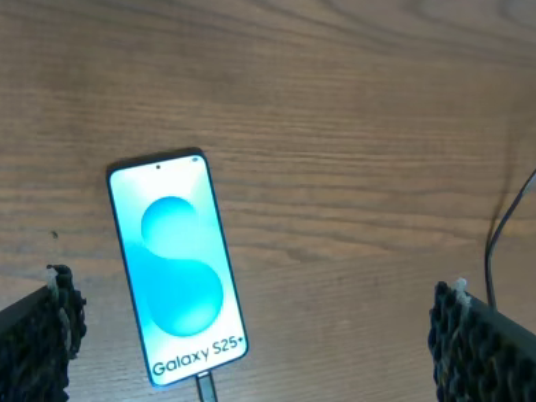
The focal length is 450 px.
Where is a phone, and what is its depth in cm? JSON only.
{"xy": [163, 201], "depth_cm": 32.6}
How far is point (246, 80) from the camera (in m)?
0.38
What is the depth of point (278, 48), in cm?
39.3
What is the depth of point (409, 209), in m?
0.42
